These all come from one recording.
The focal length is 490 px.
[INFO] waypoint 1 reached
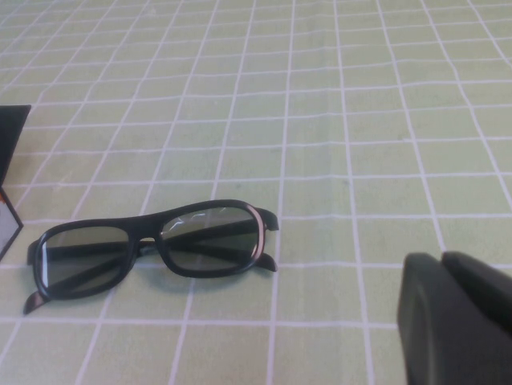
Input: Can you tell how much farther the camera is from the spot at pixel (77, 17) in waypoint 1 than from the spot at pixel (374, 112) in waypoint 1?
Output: 26.0 centimetres
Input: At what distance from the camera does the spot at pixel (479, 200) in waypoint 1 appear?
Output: 32.9 centimetres
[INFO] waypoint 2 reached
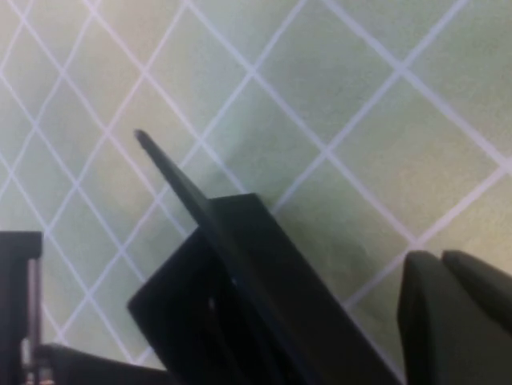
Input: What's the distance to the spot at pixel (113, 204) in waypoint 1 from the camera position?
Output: 37.0 centimetres
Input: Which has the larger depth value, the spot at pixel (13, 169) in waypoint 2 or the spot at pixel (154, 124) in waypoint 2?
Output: the spot at pixel (13, 169) in waypoint 2
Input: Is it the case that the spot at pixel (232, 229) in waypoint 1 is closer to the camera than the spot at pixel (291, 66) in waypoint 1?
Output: yes
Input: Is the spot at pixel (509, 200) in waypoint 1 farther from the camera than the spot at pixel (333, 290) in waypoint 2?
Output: yes
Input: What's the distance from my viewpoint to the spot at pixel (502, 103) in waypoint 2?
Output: 15.6 centimetres
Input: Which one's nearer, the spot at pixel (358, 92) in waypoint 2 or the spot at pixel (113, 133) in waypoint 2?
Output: the spot at pixel (358, 92) in waypoint 2
